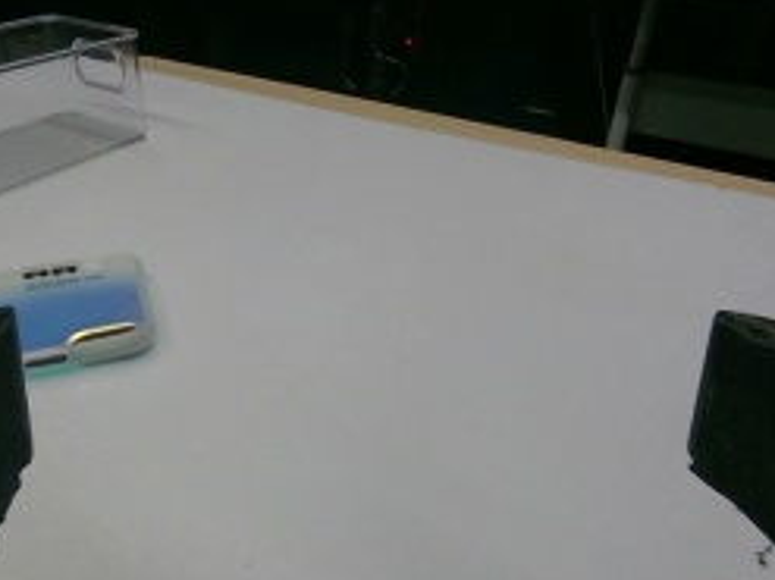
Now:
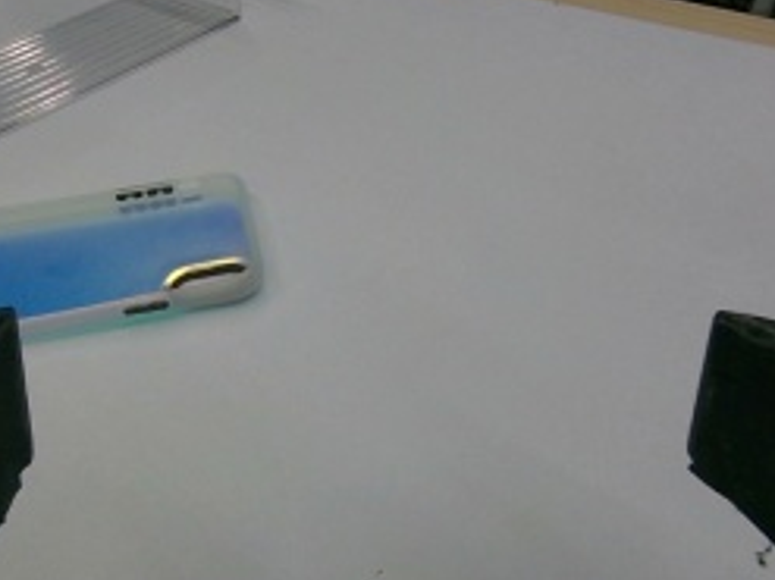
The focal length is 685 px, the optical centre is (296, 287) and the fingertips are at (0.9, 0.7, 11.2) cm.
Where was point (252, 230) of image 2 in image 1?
[148, 301]
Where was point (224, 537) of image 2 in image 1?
[110, 544]
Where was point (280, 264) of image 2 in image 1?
[173, 328]
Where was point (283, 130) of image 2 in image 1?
[180, 223]
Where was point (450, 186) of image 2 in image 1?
[326, 265]
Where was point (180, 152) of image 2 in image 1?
[83, 241]
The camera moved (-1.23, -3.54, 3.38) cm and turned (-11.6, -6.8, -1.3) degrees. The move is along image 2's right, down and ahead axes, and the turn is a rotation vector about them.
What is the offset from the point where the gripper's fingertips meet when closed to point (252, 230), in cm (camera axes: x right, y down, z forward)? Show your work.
In image 1: (148, 301)
Lens distortion: small
Corrected for the turn = (148, 301) rotated by (11.6, 6.8, 1.3) degrees = (231, 159)
Shift in y = 159 − 230 = -71 px
Pixels from centre = 159 − 287 = -128 px
Depth = (focal length × move down − pixels from centre × move ahead) / shift = (685 × (-3.54) − (-128) × 3.38) / (-71) = (-2424.9 − (-432.64)) / (-71) = -1992.26 / (-71) = 28.1 cm
Right of the camera = (x − centre x) × depth / focal length = (252 − 296) × 28.1 / 685 = -1.8 cm
Down from the camera = (y − centre y) × depth / focal length = (230 − 287) × 28.1 / 685 = -2.3 cm
From the fingertips = (right, down, depth) − fingertips = (-1.8, -2.3, 28.1) − (0.9, 0.7, 11.2) = (-2.7, -3.0, 16.9) cm
Between the fingers? no
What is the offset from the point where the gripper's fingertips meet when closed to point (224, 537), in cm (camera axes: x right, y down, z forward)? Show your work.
In image 1: (110, 544)
Lens distortion: small
Corrected for the turn = (110, 544) rotated by (11.6, 6.8, 1.3) degrees = (199, 388)
Shift in y = 388 − 537 = -149 px
Pixels from centre = 388 − 287 = 101 px
Depth = (focal length × move down − pixels from centre × move ahead) / shift = (685 × (-3.54) − 101 × 3.38) / (-149) = (-2424.9 − 341.38) / (-149) = -2766.28 / (-149) = 18.6 cm
Right of the camera = (x − centre x) × depth / focal length = (224 − 296) × 18.6 / 685 = -2.0 cm
Down from the camera = (y − centre y) × depth / focal length = (537 − 287) × 18.6 / 685 = 6.8 cm
From the fingertips = (right, down, depth) − fingertips = (-2.0, 6.8, 18.6) − (0.9, 0.7, 11.2) = (-2.9, 6.1, 7.4) cm
Between the fingers? no
